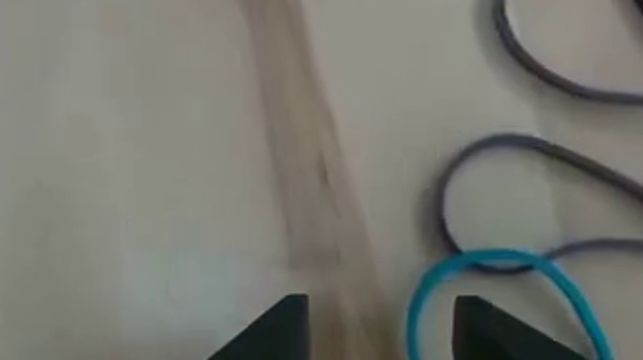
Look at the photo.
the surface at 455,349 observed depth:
10.0 centimeters
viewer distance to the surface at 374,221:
12.4 centimeters
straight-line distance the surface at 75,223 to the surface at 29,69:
3.5 centimeters
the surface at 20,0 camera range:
13.7 centimeters
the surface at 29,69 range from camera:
13.4 centimeters
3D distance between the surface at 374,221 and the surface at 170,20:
6.1 centimeters
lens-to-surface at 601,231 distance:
12.1 centimeters
